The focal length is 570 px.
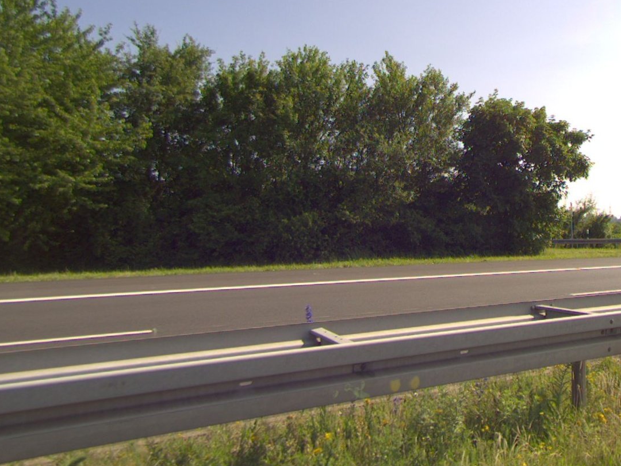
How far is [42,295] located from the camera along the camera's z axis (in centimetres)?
1090

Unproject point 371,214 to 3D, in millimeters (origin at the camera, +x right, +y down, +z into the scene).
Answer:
(2251, -650, 20466)

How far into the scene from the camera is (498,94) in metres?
21.7

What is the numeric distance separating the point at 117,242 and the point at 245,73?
8263mm

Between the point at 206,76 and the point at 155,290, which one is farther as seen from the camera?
the point at 206,76

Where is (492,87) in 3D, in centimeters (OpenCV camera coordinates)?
(773, -599, 2309)

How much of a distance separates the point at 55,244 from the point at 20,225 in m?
1.47

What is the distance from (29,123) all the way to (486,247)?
19.3m

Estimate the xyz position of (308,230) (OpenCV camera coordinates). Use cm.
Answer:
(-1, -8, 2016)

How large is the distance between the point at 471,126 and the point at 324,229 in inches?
279

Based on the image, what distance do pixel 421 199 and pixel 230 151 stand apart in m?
7.77

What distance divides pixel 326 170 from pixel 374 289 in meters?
10.4

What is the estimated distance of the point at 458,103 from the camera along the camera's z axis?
2235cm

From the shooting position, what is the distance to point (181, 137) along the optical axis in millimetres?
26066

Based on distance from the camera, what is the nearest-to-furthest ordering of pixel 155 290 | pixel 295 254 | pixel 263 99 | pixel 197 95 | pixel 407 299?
pixel 407 299 < pixel 155 290 < pixel 295 254 < pixel 263 99 < pixel 197 95

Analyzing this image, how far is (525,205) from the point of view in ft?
72.6

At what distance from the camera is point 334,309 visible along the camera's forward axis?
9.37 m

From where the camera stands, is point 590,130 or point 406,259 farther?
point 590,130

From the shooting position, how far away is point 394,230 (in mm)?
21574

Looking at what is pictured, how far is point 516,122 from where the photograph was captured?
855 inches

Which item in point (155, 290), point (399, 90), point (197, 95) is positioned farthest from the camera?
point (197, 95)

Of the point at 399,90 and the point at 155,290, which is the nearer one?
the point at 155,290

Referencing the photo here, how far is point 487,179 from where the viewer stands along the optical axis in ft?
70.5
